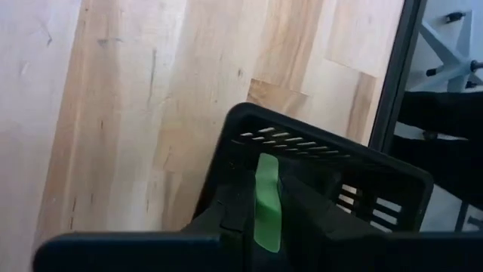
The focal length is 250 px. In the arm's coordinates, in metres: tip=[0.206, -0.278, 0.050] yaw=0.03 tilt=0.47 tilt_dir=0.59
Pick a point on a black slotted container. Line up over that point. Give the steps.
Black slotted container: pixel (378, 187)
Spot straight below the gripper: (236, 165)
Error right in the image ≈ 0.067 m
Error up in the image ≈ -0.011 m
Image right, in the arm's axes = (cos(yaw), sin(yaw)) = (cos(0.03), sin(0.03)) = (1.000, 0.030)
Image up, in the arm's axes = (-sin(yaw), cos(yaw)) = (-0.030, 1.000)
Move = error right × image right + error up × image up = 0.067 × (1.000, 0.030) + (-0.011) × (-0.030, 1.000) = (0.067, -0.009) m
Target = tip + move = (0.206, -0.278) + (0.067, -0.009) = (0.273, -0.287) m
Distance to move = √(0.067² + (-0.009)²) = 0.068 m
Lined up to begin with (within 0.02 m)? 0.068 ≥ 0.02, so no
